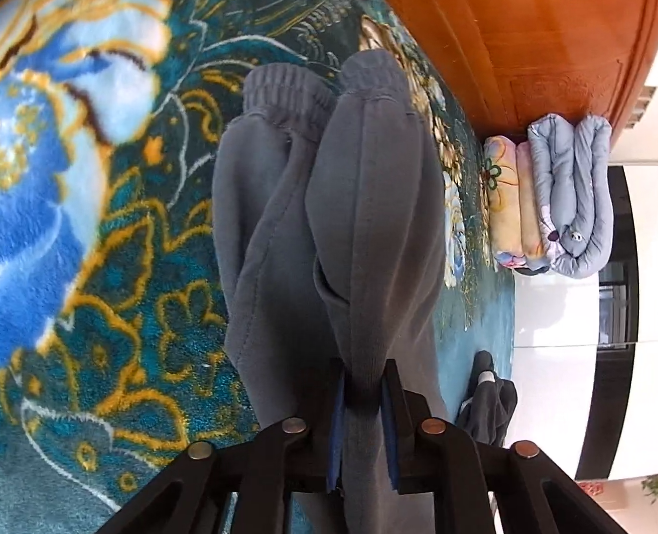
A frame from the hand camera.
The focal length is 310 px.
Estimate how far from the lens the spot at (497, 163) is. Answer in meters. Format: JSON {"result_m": 0.781}
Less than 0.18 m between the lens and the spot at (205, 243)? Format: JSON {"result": true}
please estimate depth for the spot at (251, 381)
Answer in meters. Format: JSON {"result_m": 0.124}
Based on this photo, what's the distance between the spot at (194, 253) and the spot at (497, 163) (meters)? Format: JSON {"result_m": 0.919}
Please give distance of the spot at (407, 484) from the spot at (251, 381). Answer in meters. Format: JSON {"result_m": 0.083}
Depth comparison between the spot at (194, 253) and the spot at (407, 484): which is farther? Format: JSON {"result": "spot at (194, 253)"}
